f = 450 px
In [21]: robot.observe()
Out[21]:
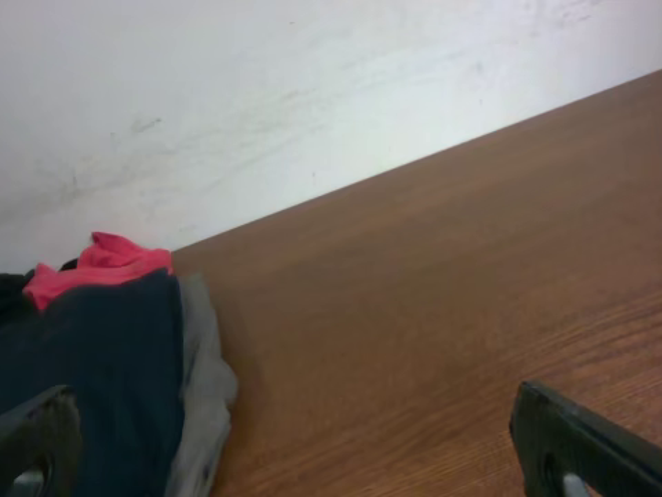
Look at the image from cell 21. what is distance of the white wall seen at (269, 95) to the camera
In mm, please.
~568 millimeters
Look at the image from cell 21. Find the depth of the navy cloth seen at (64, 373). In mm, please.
~338 millimeters
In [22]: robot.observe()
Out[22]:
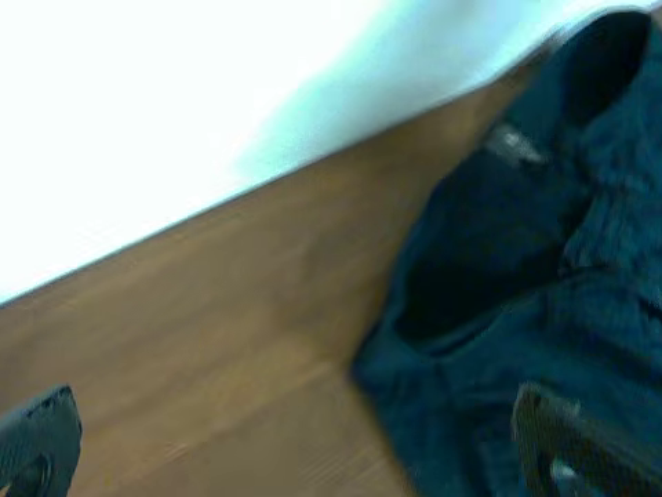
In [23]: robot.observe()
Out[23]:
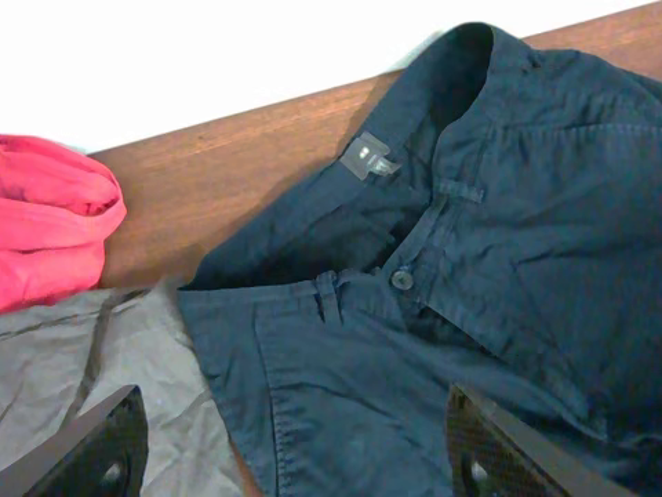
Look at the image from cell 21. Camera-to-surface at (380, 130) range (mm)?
~633 millimeters
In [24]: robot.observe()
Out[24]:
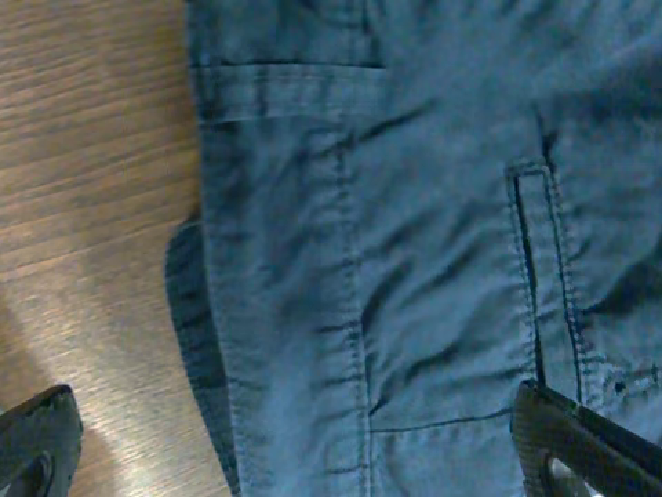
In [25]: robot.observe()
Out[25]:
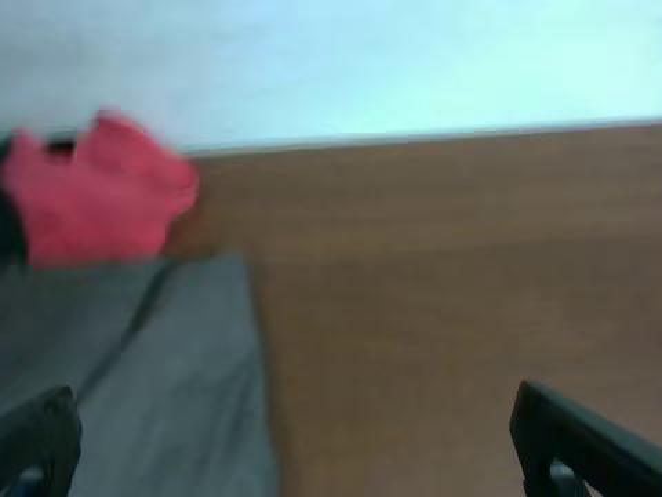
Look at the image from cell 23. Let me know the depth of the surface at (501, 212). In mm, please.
~369 millimeters
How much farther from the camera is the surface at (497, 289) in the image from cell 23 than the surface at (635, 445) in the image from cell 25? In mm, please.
289 millimeters
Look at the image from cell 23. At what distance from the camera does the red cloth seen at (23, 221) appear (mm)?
~374 millimeters
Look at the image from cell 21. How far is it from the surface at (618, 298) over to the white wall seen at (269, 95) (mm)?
~434 millimeters
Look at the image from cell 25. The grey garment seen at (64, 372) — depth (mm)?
~304 millimeters
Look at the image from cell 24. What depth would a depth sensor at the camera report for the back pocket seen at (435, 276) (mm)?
~191 millimeters
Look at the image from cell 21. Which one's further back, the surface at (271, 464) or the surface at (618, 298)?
the surface at (618, 298)
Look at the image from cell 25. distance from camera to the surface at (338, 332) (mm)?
~382 millimeters
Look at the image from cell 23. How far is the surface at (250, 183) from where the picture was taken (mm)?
~413 millimeters
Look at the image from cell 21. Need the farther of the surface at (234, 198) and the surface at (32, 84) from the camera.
the surface at (234, 198)
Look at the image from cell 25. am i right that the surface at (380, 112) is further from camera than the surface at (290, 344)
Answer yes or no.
yes
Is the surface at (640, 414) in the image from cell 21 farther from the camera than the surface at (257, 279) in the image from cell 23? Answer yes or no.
no
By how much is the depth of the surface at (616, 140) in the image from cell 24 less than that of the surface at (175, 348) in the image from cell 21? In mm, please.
142 millimeters
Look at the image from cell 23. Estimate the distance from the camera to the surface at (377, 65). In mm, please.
~425 millimeters
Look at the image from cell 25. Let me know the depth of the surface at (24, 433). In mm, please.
~72 millimeters
